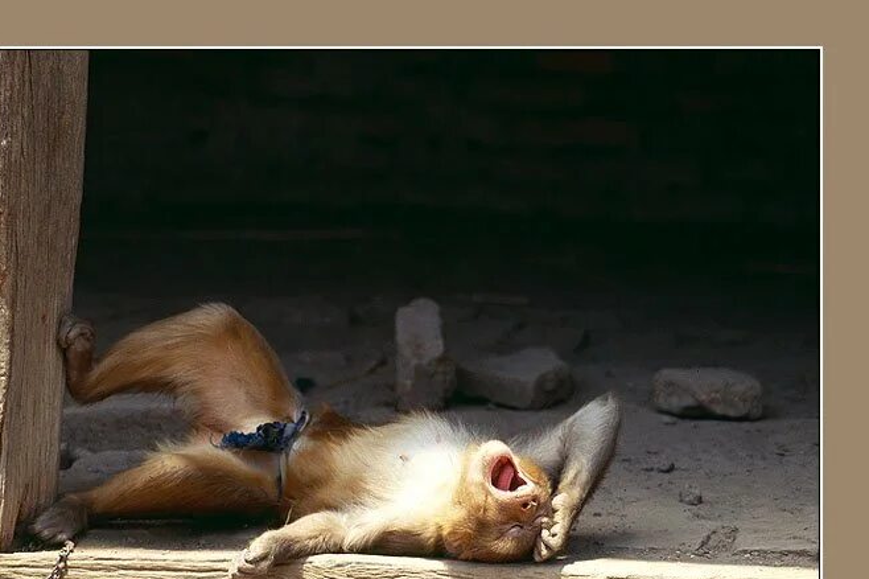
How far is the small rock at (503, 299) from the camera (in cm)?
918.8
